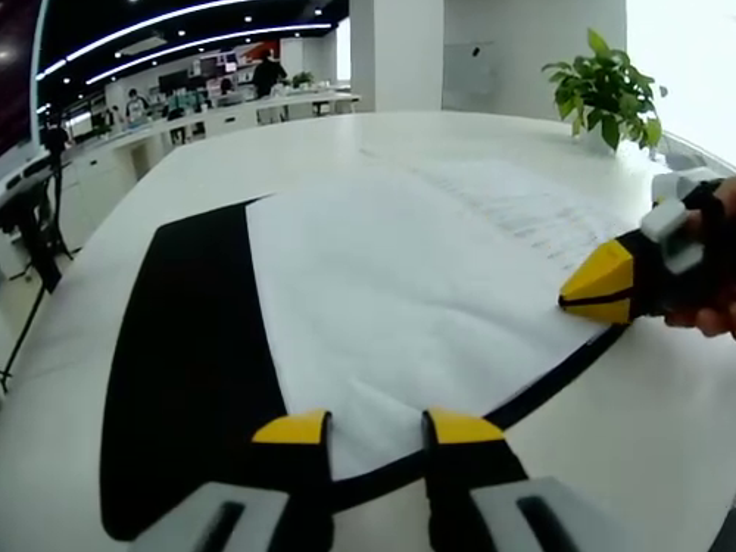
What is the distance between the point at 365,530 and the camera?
0.085m

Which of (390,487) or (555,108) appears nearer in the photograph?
(390,487)

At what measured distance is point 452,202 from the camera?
28.2 cm

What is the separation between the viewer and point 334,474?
10.3cm

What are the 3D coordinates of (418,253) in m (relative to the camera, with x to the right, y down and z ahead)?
(0.036, -0.016, 0.219)

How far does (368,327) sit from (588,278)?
128 millimetres

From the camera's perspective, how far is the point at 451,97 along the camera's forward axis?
10.343 ft

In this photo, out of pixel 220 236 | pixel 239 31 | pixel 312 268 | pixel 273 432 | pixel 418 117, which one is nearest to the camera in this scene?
pixel 273 432

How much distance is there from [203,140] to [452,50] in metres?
3.359

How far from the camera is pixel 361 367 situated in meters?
0.146

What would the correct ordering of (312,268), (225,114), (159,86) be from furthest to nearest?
(159,86)
(225,114)
(312,268)

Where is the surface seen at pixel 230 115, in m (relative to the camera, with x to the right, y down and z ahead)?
(-0.993, -1.141, 1.848)

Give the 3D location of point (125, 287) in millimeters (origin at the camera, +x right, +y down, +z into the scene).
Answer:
(-209, 11, 207)

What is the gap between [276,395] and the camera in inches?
5.30

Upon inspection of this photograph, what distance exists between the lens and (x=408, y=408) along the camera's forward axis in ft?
0.413

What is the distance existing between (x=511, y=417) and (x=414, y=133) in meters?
0.645

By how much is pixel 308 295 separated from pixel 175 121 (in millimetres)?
2767

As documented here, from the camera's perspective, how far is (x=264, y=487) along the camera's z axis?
2.48 inches

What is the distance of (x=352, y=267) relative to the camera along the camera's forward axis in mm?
213

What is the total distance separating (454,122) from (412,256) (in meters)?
0.755

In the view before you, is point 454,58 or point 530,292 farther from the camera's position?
point 454,58

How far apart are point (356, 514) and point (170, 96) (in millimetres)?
5882

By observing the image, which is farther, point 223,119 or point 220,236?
point 223,119
